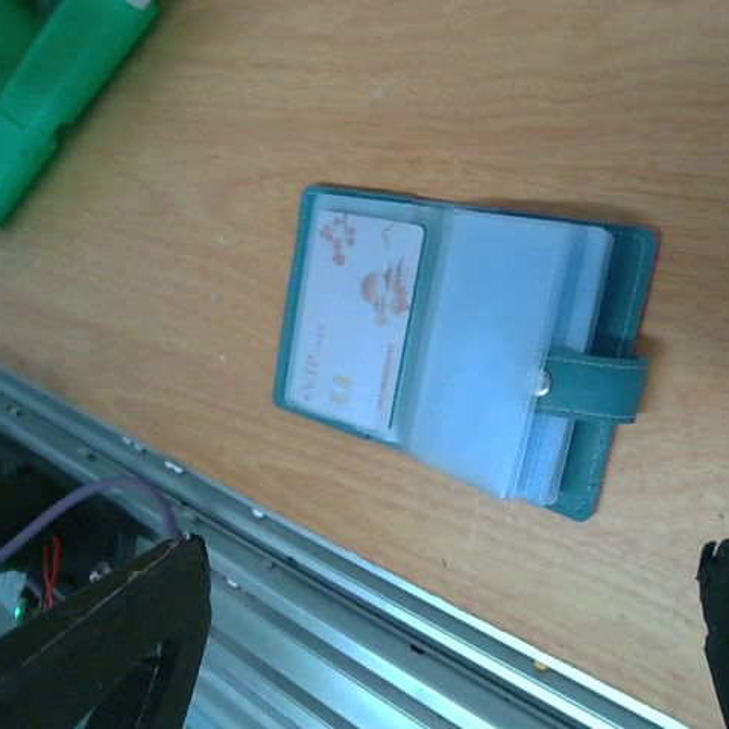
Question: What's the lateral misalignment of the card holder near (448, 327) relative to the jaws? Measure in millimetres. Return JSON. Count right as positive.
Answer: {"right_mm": -2}

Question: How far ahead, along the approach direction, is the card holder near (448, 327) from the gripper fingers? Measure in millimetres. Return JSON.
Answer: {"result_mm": 132}

